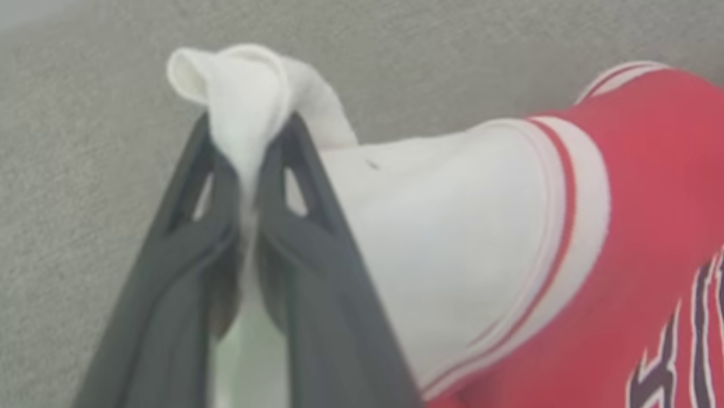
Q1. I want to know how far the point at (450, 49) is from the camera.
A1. approx. 33.4 cm

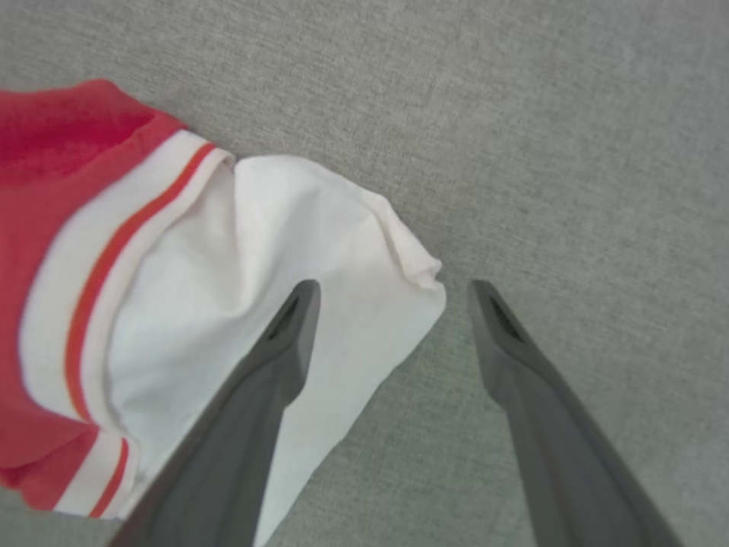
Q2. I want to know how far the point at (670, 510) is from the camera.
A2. approx. 13.5 cm

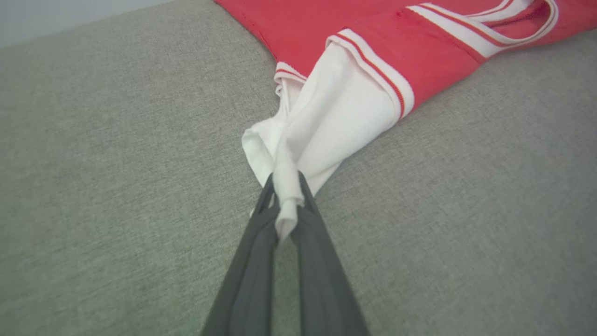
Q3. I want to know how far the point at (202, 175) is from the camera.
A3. approx. 13.1 cm

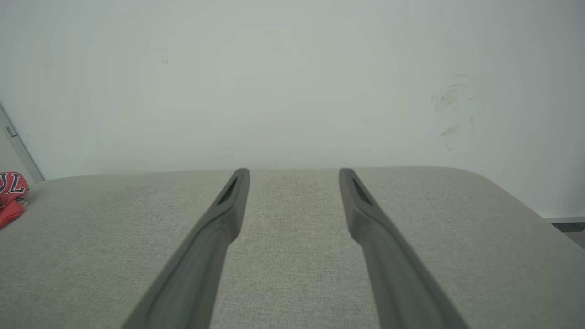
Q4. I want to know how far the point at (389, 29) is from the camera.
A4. approx. 51.6 cm

